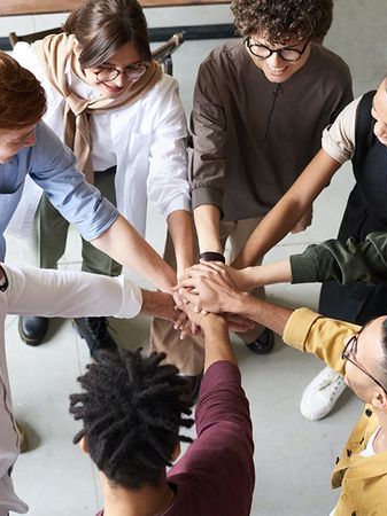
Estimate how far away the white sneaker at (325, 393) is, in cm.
270.5
